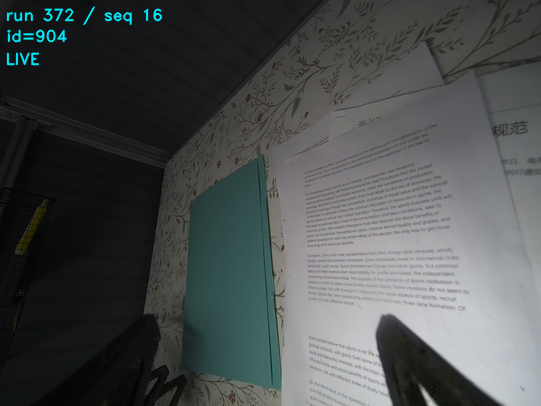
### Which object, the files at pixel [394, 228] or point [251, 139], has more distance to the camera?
point [251, 139]

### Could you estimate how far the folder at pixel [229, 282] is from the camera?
roughly 38.7 cm

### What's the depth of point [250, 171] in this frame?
roughly 40.1 cm

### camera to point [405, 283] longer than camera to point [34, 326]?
no

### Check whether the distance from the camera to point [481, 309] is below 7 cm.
no

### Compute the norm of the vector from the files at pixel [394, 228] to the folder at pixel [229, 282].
roughly 27.5 cm

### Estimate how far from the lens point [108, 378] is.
roughly 6.6 cm

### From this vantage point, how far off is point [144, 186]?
roughly 81.0 cm

